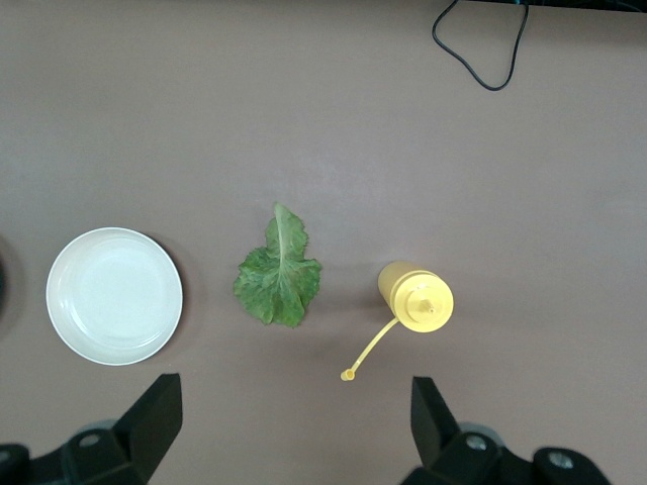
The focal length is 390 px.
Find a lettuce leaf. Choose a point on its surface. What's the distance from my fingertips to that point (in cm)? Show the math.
Where the fingertips would meet: pixel (300, 386), depth ≈ 16.4 cm
Lettuce leaf: pixel (277, 282), depth ≈ 55.5 cm
Forward = object depth − fingertip depth = 55.5 − 16.4 = 39.1 cm
Right of the fingertips ≈ -5.8 cm
Down from the fingertips ≈ -0.6 cm
Distance = √(forward² + right² + down²) = √(39.1² + (-5.8)² + (-0.6)²) = 39.5 cm
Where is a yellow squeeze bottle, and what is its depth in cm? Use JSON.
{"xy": [419, 297], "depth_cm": 39.5}
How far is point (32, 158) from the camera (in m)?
0.57
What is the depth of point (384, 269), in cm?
55.9
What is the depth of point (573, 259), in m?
0.56
